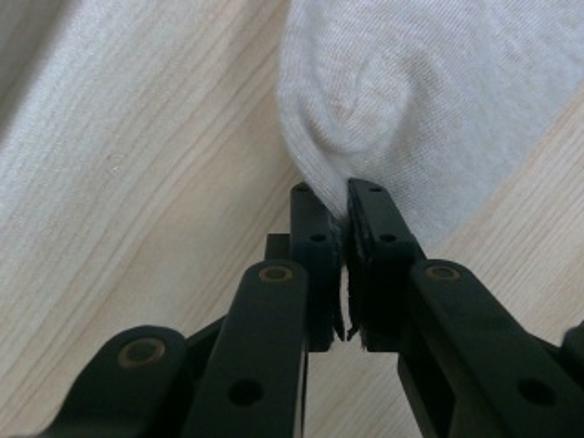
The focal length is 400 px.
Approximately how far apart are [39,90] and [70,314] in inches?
2.31

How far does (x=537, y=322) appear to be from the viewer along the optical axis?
0.13 metres

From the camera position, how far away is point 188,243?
0.360ft

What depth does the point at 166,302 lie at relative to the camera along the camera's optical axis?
0.11 meters

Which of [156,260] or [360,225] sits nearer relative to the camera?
[360,225]

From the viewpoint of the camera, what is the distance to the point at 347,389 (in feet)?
0.42

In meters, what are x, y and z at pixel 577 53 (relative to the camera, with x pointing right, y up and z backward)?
(0.082, 0.047, -0.109)

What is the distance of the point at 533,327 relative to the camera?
132 millimetres

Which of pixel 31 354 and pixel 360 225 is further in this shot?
pixel 31 354

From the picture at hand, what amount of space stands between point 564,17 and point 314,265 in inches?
3.93

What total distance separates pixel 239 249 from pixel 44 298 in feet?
0.18

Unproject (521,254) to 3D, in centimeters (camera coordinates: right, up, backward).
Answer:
(7.4, -1.1, -12.4)

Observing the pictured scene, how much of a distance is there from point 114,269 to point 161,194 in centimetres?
2.5

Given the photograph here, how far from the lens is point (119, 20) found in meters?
0.09

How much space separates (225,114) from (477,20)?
0.233 ft

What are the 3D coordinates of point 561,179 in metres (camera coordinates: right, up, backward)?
(0.083, 0.012, -0.119)

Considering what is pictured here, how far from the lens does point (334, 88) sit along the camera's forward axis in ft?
0.30

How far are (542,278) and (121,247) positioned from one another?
0.13 metres

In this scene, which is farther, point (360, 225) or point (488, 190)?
point (488, 190)

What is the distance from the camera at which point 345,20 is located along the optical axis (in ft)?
0.29

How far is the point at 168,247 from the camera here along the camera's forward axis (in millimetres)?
109
